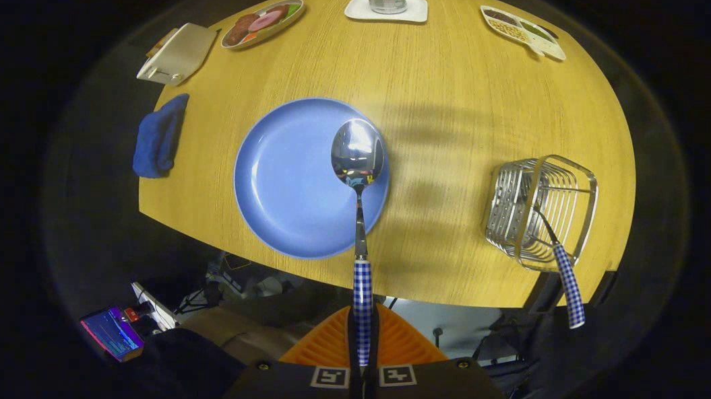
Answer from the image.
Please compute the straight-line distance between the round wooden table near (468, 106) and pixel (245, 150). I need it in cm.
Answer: 28.2 cm.
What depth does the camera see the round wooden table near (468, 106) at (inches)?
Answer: 8.8 in.
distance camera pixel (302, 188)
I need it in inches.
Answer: 10.6 in.
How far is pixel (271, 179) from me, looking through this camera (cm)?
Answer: 27.5 cm.
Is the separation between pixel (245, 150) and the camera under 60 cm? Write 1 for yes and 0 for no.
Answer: 1
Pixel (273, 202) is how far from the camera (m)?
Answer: 0.274 m.
